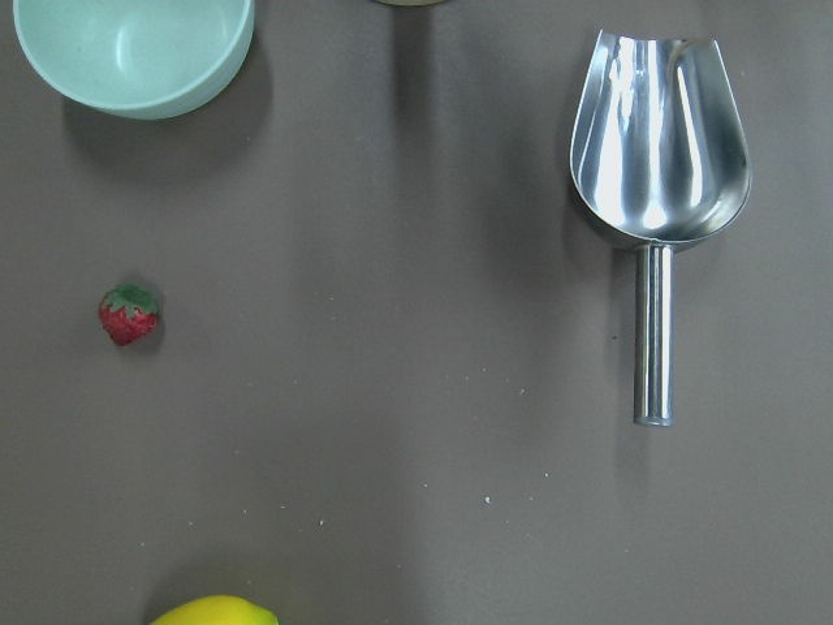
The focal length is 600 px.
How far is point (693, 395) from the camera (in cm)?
35.0
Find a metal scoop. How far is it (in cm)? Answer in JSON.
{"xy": [657, 150], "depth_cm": 34.8}
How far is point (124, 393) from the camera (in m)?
0.364
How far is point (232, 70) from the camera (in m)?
0.346
